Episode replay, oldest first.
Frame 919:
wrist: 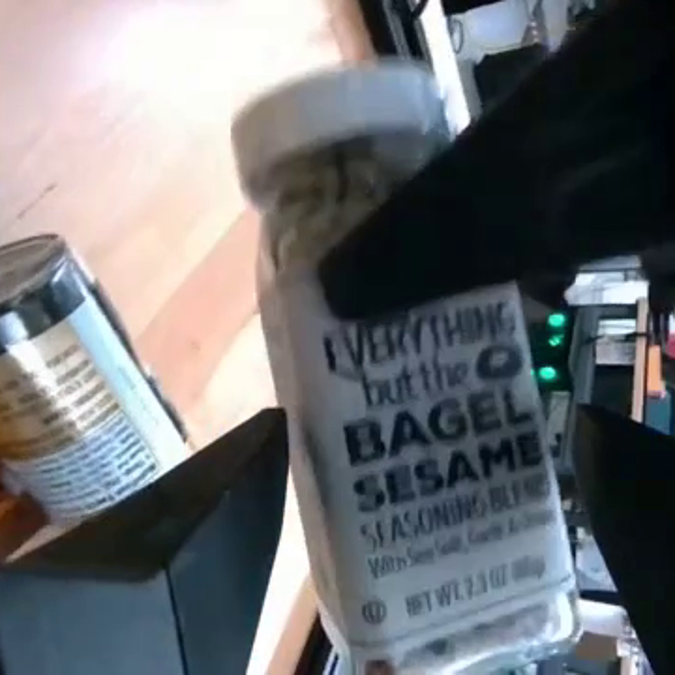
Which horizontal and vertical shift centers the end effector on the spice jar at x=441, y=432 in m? 0.003 m to the right, 0.004 m up
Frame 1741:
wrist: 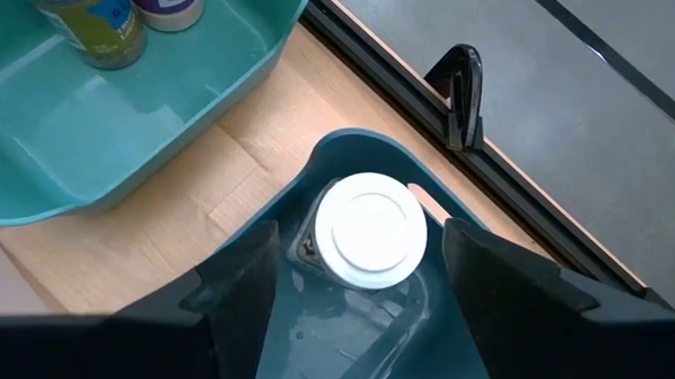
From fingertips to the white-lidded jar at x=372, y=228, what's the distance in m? 0.035 m
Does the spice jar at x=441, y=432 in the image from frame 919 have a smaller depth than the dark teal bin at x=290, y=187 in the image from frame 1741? Yes
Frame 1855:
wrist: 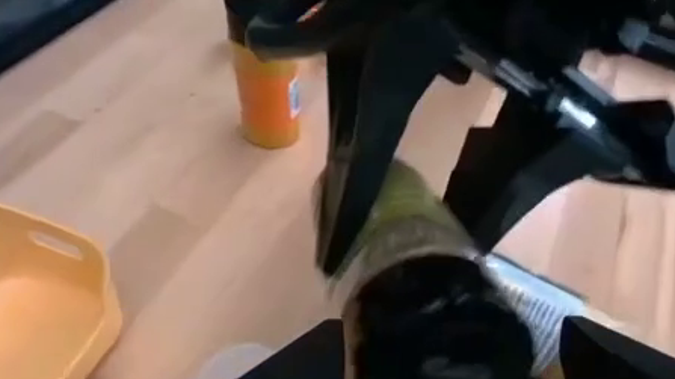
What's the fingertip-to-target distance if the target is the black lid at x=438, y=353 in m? 0.004 m
